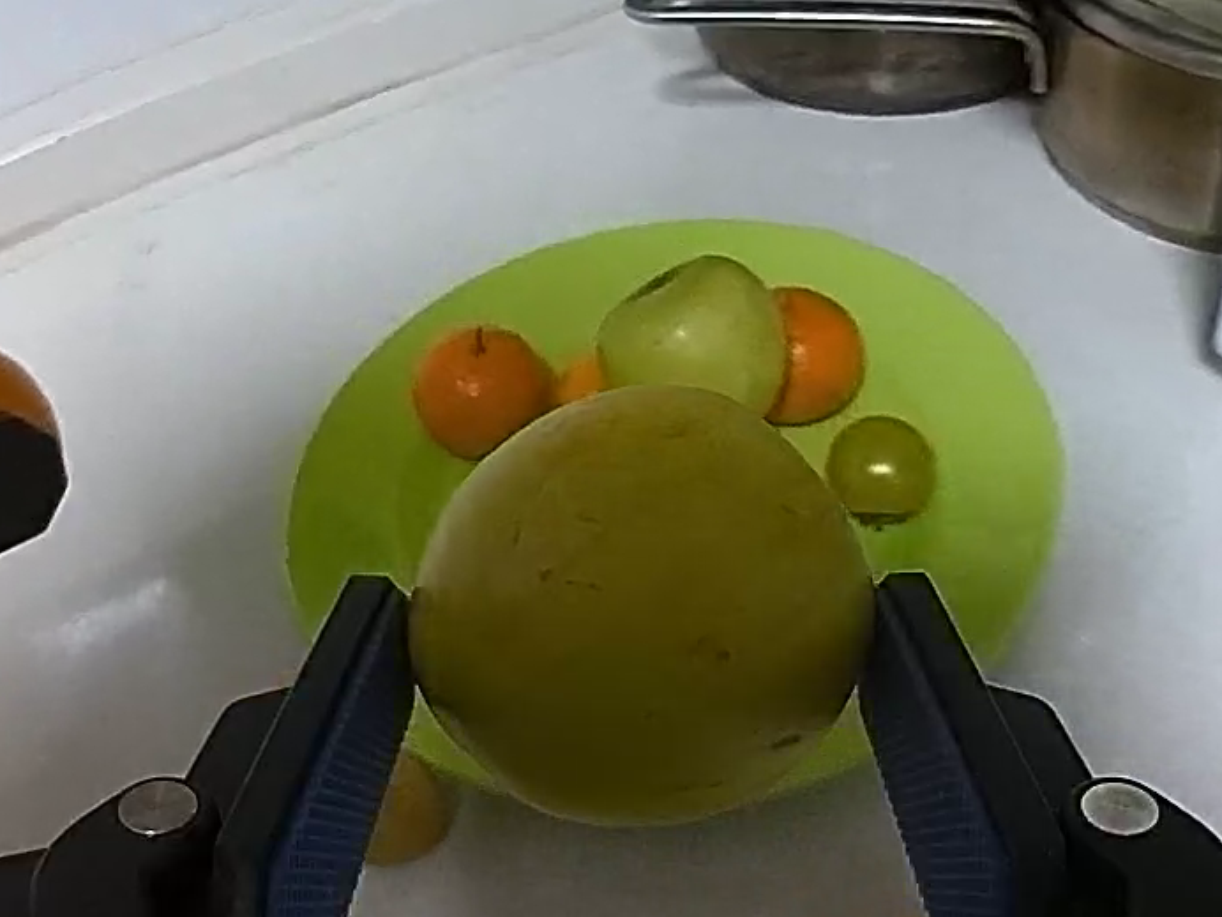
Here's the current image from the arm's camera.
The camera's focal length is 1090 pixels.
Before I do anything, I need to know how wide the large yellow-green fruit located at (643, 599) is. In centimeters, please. Around 4.7 centimeters.
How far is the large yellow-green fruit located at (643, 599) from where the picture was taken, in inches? Around 4.0 inches.
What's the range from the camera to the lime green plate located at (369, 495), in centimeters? Around 31.3 centimeters.
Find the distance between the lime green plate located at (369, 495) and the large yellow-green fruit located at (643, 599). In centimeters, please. Around 22.8 centimeters.
